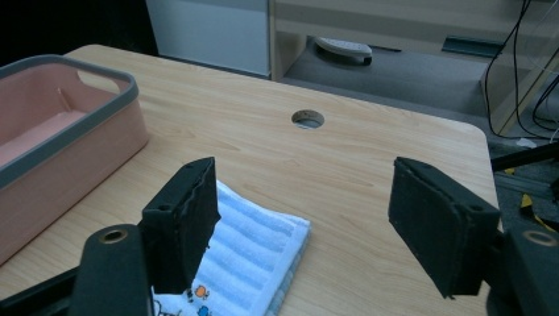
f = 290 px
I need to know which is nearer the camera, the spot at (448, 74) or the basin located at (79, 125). The basin located at (79, 125)
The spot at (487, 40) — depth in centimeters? 111.9 centimeters
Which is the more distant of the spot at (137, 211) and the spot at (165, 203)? The spot at (137, 211)
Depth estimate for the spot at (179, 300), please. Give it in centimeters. 22.9 centimeters
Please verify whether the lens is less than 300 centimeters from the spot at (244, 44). Yes
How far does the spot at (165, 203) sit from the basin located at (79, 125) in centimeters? 27.7 centimeters
